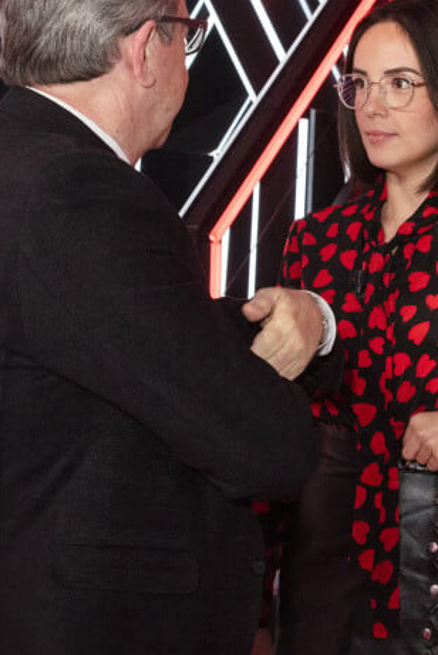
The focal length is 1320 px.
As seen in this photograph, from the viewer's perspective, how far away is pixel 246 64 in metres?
4.59

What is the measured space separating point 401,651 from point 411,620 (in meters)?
0.05

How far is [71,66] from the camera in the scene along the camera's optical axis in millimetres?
1499

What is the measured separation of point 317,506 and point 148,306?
63 centimetres

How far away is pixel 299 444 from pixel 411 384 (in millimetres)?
447

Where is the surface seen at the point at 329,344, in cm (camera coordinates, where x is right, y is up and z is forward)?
(15, -2, 176)

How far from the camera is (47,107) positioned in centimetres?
149

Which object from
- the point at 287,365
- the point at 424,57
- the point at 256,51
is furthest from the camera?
the point at 256,51

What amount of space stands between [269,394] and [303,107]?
1.51m

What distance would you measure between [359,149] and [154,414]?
32.8 inches

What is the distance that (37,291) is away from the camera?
1.39 m

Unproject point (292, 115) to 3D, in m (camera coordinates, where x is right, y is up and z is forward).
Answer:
(0.16, 0.45, 2.79)

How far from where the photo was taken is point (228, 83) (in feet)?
15.4

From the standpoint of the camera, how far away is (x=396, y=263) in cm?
194

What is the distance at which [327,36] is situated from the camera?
2.89m

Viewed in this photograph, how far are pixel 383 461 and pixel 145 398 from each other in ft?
1.97

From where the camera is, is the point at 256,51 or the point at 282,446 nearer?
the point at 282,446

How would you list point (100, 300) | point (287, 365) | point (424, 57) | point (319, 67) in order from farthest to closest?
point (319, 67) → point (424, 57) → point (287, 365) → point (100, 300)

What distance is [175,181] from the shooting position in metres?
4.72

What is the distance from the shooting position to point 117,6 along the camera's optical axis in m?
1.49

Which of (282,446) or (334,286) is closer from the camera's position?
(282,446)

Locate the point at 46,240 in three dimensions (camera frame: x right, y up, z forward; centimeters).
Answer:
(-18, 9, 138)

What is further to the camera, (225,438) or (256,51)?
(256,51)
